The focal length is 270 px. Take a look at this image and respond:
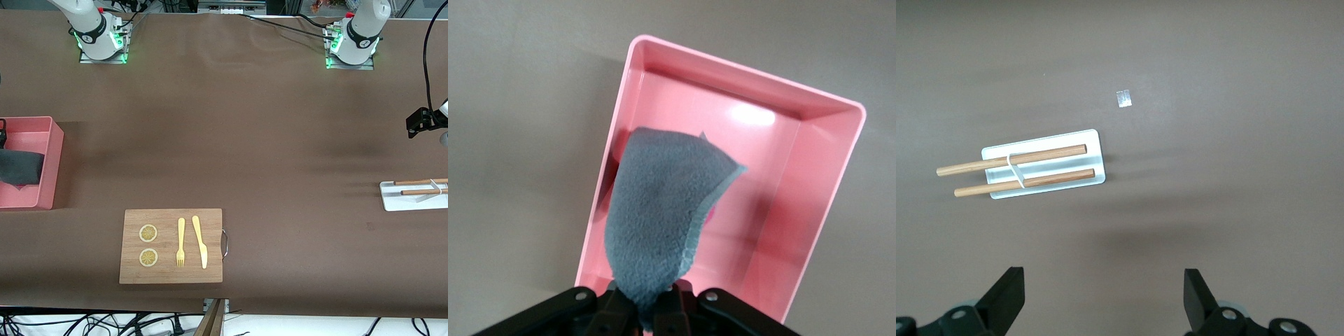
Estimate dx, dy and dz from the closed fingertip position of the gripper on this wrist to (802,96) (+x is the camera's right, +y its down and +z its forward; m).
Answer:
(0.140, -0.132, 0.106)

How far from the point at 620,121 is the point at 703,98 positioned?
124 mm

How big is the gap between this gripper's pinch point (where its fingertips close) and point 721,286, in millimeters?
277

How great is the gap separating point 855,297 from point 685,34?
47.3 centimetres

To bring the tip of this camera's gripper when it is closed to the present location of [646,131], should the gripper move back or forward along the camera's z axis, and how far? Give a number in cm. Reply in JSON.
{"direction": "forward", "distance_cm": 2.5}

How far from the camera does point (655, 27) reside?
12.81 inches

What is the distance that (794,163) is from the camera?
13.73 inches

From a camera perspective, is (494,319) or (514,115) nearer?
(514,115)

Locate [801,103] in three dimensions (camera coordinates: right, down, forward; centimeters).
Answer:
(13.9, -7.2, 29.4)

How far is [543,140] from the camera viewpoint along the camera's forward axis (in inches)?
13.52

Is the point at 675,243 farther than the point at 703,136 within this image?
No

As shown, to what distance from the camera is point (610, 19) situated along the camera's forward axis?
0.320m

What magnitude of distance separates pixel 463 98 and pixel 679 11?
0.924 feet

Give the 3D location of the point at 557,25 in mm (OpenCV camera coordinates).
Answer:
(-137, -170, 317)

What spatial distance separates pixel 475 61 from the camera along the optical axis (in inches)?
12.54

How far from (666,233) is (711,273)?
0.307 meters

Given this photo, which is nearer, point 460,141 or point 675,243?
point 675,243

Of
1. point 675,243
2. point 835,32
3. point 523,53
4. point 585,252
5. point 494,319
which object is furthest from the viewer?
point 494,319

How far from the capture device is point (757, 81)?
0.859 ft

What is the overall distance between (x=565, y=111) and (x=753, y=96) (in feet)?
0.769

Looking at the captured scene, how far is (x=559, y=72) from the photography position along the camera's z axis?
32.8 centimetres

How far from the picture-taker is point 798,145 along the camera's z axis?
1.151 ft

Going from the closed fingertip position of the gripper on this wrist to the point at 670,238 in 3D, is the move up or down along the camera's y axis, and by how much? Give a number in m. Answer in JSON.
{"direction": "up", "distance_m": 0.029}

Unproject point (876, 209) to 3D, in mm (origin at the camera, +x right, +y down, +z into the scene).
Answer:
(300, 60, 398)

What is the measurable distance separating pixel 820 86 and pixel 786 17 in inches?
3.85

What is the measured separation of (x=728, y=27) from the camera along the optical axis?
33.1cm

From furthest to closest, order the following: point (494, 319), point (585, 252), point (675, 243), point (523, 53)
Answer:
point (494, 319)
point (523, 53)
point (585, 252)
point (675, 243)
